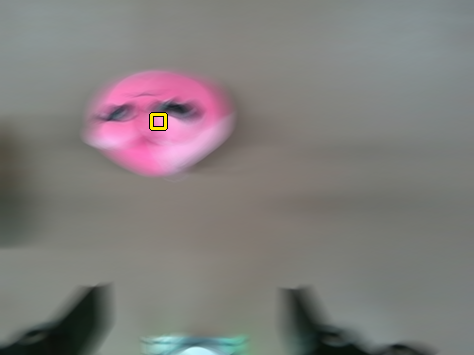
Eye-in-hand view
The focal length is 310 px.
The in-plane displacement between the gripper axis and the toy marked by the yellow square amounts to five centimetres left and ten centimetres up.
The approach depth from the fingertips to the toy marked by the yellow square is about eighteen centimetres.
